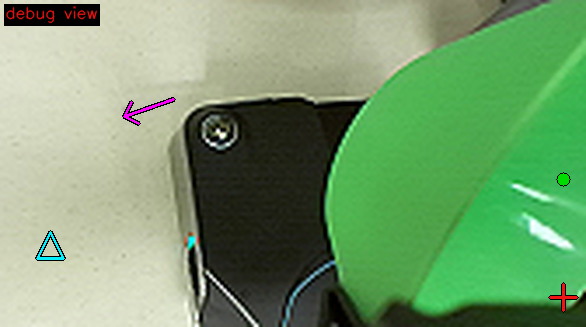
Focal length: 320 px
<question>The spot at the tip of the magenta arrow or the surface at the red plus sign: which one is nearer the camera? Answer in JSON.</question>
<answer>{"answer": "surface at the red plus sign"}</answer>
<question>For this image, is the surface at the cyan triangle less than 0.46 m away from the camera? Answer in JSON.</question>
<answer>{"answer": false}</answer>
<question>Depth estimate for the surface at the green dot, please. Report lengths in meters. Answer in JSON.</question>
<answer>{"answer_m": 0.171}</answer>
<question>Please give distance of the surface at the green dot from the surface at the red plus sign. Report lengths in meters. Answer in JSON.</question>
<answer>{"answer_m": 0.079}</answer>
